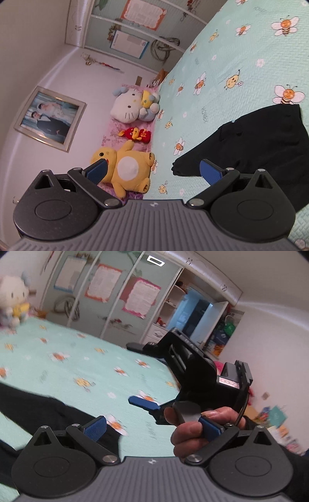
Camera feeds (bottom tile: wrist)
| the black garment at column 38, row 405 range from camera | 0.52 m. |
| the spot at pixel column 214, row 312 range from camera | 2.49 m. |
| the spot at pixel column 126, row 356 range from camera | 1.46 m. |
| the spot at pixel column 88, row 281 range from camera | 1.74 m. |
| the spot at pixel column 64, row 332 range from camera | 1.24 m. |
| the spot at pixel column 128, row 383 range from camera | 1.08 m. |
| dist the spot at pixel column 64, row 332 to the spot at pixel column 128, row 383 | 0.93 m. |
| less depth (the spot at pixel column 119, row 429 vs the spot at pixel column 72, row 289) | The spot at pixel column 119, row 429. |
